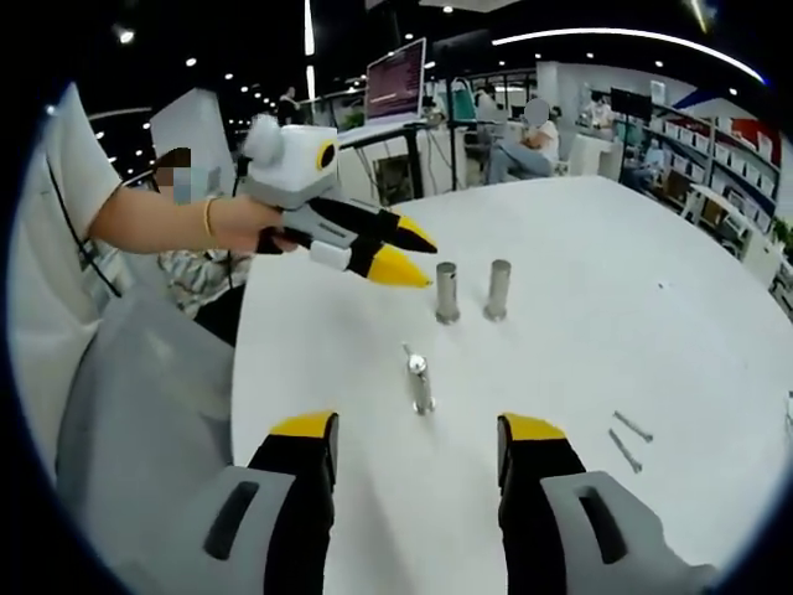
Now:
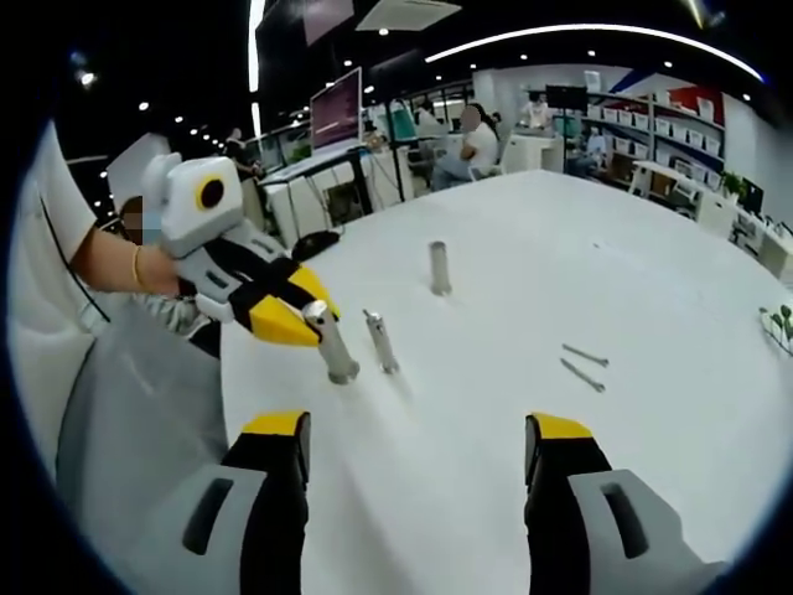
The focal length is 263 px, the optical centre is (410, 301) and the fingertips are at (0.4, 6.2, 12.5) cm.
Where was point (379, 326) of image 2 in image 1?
[421, 374]
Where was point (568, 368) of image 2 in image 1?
[614, 441]
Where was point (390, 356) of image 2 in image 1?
[427, 396]
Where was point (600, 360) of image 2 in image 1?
[645, 435]
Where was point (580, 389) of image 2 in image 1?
[619, 463]
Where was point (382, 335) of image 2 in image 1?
[422, 382]
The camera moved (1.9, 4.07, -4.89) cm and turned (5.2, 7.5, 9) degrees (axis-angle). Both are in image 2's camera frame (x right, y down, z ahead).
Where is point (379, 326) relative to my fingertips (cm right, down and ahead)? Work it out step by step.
In image 1: (421, 374)
Lens distortion: small
Corrected for the turn = (421, 374) rotated by (-5.2, -7.5, -9) degrees = (400, 400)
Parallax in y = 400 - 326 = 74 px
Pixels from centre = 400 - 301 = 99 px
Depth = (focal length * move down - pixels from centre * move ahead) / parallax = (263 * 4.07 - 99 * (-4.89)) / 74 = (1070.41 - (-484.11)) / 74 = 1554.52 / 74 = 21.0 cm
Right of the camera = (x - centre x) * depth / focal length = (379 - 410) * 21.0 / 263 = -2.5 cm
Down from the camera = (y - centre y) * depth / focal length = (326 - 301) * 21.0 / 263 = 2.0 cm
From the fingertips = (right, down, depth) - fingertips = (-2.5, 2.0, 21.0) - (0.4, 6.2, 12.5) = (-2.9, -4.2, 8.5) cm
Would the fingertips close on that exact spot? no
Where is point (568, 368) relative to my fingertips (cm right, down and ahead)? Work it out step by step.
In image 1: (614, 441)
Lens distortion: too large to triangulate
Depth by eye ~ 20.8 cm
Right of the camera ~ 14.7 cm
Down from the camera ~ 6.3 cm
From the fingertips = (right, down, depth) - fingertips = (14.7, 6.3, 20.8) - (0.4, 6.2, 12.5) = (14.3, 0.1, 8.3) cm
Would the fingertips close on that exact spot? no
